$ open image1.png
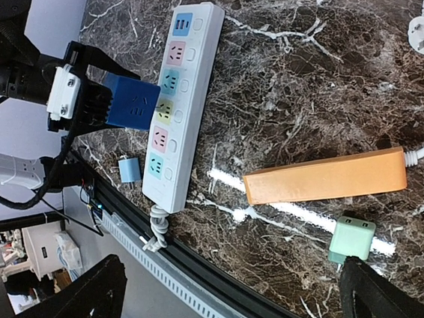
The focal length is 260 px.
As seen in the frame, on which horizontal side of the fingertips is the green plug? Right
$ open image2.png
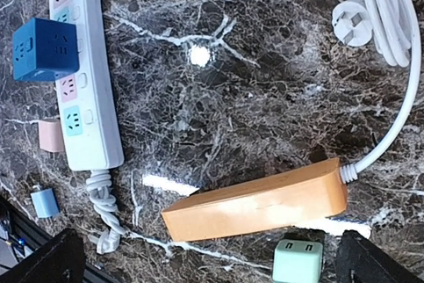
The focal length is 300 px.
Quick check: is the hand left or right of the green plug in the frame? Left
